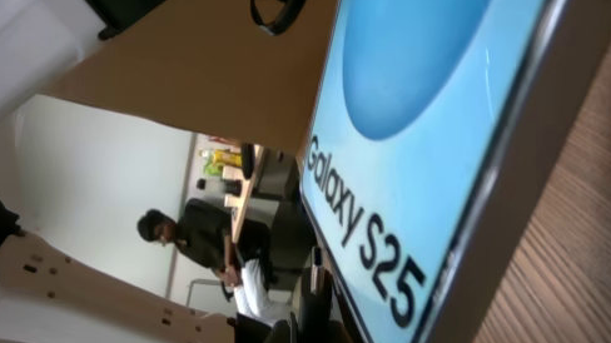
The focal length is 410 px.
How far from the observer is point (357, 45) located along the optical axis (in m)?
0.081

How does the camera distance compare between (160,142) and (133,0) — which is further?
(160,142)

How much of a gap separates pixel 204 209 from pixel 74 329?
2.509m

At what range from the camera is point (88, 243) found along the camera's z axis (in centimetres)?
301.7

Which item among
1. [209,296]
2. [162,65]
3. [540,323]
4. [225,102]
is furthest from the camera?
[209,296]

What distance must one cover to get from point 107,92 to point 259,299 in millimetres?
2198

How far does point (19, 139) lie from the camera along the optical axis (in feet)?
9.181

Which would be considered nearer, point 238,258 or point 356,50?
point 356,50

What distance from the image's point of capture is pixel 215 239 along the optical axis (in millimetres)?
2731

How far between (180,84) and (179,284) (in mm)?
2878

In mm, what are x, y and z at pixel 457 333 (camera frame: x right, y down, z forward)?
(18, 19, 46)

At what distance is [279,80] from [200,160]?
198.0cm

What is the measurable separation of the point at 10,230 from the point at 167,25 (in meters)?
0.501

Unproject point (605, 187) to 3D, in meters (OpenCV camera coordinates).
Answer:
(0.163, 0.009, 0.216)

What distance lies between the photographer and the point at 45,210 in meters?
2.934

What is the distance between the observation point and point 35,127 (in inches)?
109.66

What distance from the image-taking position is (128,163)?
2893mm

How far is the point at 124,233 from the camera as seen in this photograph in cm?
302.7

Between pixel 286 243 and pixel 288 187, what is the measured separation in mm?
387

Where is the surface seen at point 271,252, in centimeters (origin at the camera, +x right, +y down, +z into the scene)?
(-23.2, 55.0, 274.1)

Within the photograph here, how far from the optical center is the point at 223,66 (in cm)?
75.5

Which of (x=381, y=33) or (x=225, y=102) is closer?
(x=381, y=33)

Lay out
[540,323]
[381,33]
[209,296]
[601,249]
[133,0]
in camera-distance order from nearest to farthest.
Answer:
[381,33] < [133,0] < [601,249] < [540,323] < [209,296]
